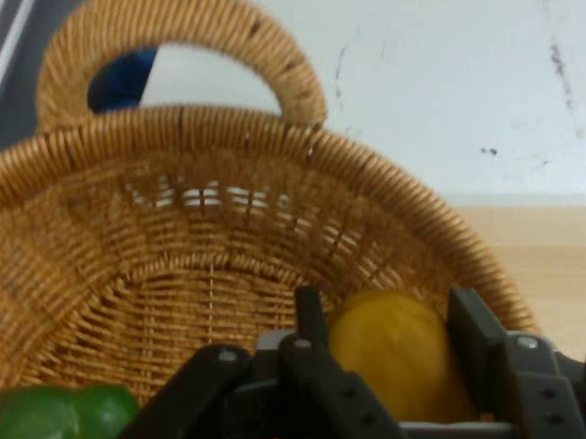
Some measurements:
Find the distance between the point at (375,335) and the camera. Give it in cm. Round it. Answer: 17 centimetres
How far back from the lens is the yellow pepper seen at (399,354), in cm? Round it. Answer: 16 centimetres
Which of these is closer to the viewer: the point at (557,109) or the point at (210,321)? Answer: the point at (210,321)
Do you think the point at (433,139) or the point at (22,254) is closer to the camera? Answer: the point at (22,254)
